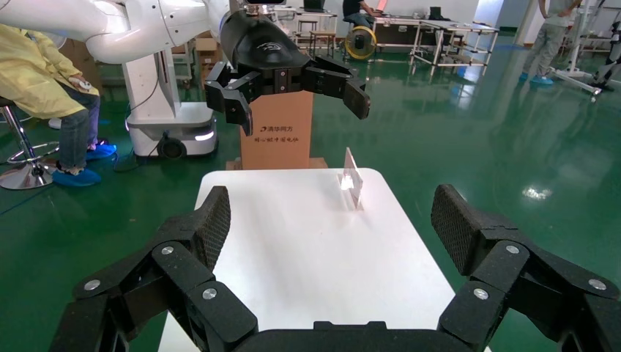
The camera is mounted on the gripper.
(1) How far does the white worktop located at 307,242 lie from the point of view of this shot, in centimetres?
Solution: 71.1 centimetres
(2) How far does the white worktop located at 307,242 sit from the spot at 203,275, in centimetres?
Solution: 63.2 centimetres
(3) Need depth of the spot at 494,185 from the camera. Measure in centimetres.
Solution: 235.3 centimetres
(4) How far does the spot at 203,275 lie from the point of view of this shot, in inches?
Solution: 3.5 inches
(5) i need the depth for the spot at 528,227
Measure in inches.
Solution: 78.4 inches
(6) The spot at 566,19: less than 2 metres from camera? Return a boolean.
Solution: False
